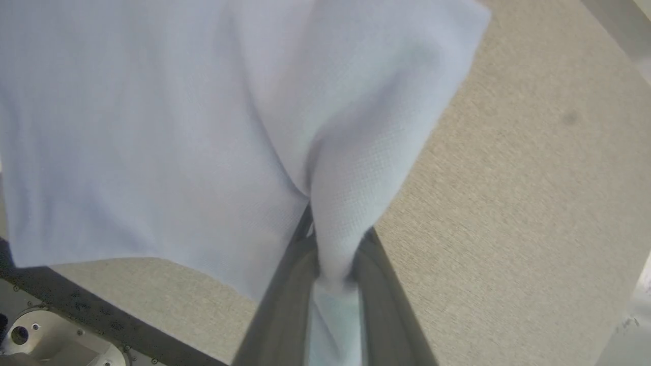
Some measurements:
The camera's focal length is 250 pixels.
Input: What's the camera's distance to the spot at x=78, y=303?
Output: 18.0 centimetres
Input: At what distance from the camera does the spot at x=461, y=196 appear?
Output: 21.0 centimetres
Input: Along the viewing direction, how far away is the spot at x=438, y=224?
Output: 20.7 centimetres
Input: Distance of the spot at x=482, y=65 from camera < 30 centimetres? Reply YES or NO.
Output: YES
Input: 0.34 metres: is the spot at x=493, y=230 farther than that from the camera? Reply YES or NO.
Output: NO
